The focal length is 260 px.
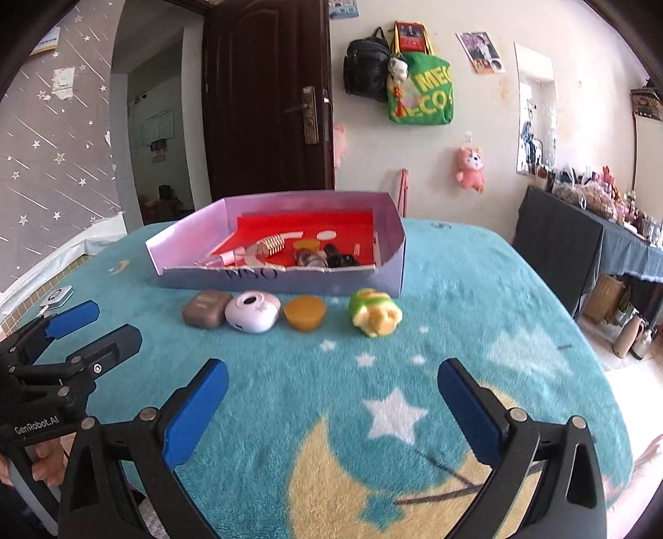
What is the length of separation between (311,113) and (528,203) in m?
1.238

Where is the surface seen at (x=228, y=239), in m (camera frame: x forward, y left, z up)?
(0.431, 0.189, 0.089)

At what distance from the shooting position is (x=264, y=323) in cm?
21.3

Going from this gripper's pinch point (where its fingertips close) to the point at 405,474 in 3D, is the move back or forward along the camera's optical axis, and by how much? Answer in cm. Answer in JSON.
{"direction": "back", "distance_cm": 1.8}

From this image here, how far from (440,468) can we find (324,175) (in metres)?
1.056

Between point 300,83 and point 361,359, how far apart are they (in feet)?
3.602

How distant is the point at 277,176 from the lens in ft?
3.567

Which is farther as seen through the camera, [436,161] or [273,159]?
[436,161]

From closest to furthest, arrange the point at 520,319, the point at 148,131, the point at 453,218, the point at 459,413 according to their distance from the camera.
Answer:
the point at 459,413 → the point at 520,319 → the point at 453,218 → the point at 148,131

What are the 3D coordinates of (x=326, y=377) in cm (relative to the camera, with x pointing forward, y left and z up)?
(17.8, 0.4, -6.6)

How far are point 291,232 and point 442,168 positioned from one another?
1113mm

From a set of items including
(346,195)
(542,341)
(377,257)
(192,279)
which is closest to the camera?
(542,341)

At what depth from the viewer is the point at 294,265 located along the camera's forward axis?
1.039 feet

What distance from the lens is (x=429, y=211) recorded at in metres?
1.288

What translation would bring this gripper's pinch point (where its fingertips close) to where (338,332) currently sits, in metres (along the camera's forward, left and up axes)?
(0.090, -0.005, -0.003)

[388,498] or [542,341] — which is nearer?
[388,498]

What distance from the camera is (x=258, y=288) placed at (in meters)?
0.268

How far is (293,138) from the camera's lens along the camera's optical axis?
0.949m

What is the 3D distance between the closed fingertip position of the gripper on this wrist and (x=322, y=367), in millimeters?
63

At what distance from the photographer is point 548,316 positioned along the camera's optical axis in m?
0.210

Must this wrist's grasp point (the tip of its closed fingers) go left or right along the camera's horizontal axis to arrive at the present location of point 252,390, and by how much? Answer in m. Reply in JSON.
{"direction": "left", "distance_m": 0.059}

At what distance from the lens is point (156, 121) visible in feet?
9.427

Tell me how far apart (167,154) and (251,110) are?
3.597 m

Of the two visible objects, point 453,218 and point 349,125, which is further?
point 453,218

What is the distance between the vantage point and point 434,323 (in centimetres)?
22.1

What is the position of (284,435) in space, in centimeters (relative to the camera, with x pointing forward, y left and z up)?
(13.7, 3.0, -9.2)

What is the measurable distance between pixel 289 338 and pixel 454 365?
150 mm
